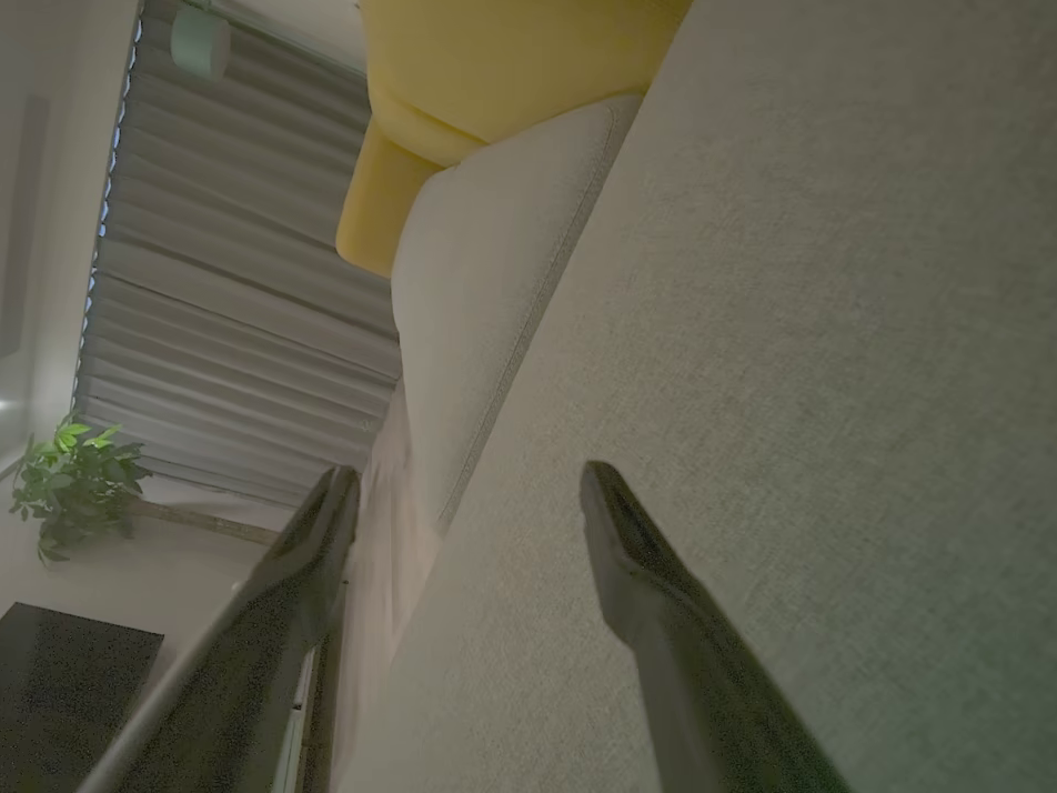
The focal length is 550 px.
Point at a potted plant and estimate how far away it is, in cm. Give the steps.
Position in the image: (72, 482)
Edges: (25, 518), (141, 446)
Size in the image = sqrt((141 - 25)**2 + (518 - 446)**2) = 137 px
Actual size ~ 74.0 cm
Distance from the camera = focal length * actual size / size in the image = 550 * 74.0 / 137 = 297.1 cm
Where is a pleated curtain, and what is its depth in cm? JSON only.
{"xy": [217, 304], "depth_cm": 358.4}
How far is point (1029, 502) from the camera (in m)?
0.111
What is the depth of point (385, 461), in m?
3.291
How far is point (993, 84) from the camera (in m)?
0.139
